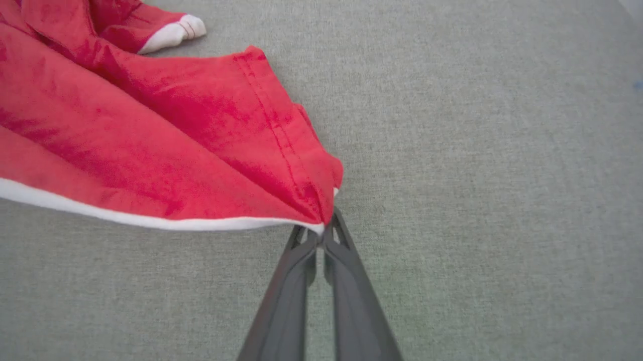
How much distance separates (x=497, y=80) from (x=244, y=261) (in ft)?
0.671

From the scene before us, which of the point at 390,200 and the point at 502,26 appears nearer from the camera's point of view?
the point at 390,200

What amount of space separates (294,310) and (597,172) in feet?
0.670

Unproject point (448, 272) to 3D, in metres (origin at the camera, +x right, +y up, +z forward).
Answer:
(0.068, -0.039, 0.132)

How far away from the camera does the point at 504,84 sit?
17.0 centimetres

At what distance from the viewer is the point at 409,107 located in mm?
162

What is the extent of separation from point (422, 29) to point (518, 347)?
220mm

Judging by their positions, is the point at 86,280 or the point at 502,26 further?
the point at 502,26

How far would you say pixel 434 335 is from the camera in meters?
0.125

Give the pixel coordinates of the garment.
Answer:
[175,140]

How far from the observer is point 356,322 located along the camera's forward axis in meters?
0.060

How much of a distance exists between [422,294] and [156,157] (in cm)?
16.4

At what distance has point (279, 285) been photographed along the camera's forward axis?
67 mm

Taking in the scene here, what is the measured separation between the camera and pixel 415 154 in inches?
5.94

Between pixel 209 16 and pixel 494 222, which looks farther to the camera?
pixel 209 16

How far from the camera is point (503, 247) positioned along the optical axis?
136 mm

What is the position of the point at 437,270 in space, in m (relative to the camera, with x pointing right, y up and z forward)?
(0.062, -0.038, 0.133)

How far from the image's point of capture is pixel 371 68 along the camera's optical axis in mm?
175
